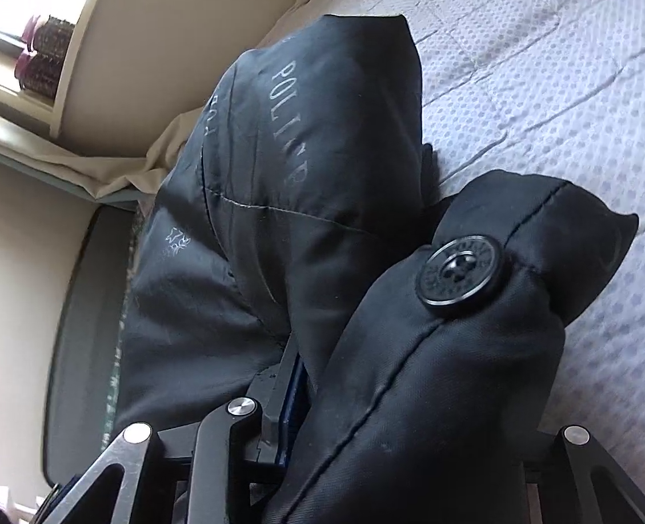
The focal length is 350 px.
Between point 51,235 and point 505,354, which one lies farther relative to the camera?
point 51,235

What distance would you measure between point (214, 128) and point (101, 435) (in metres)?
1.178

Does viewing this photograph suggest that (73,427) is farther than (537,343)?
Yes

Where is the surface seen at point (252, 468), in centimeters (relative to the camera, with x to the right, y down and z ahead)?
(-1.7, 4.8, 7.2)

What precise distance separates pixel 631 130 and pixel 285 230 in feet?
0.533

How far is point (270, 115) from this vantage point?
0.447ft

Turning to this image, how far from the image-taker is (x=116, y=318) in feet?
3.673

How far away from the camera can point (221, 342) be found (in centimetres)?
15.2

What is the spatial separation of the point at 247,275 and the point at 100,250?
135.3 centimetres

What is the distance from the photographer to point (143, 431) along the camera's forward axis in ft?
0.243

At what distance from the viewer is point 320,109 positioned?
12.0 centimetres

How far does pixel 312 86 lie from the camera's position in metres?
0.125

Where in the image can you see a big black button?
(459,272)

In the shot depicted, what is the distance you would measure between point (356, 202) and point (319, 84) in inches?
2.11

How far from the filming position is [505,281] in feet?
0.224

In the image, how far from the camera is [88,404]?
92.5 centimetres

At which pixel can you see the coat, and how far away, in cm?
[301,183], 11.8 cm

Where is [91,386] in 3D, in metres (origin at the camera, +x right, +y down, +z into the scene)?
(-0.790, 0.416, 0.960)

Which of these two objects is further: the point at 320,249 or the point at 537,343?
the point at 320,249
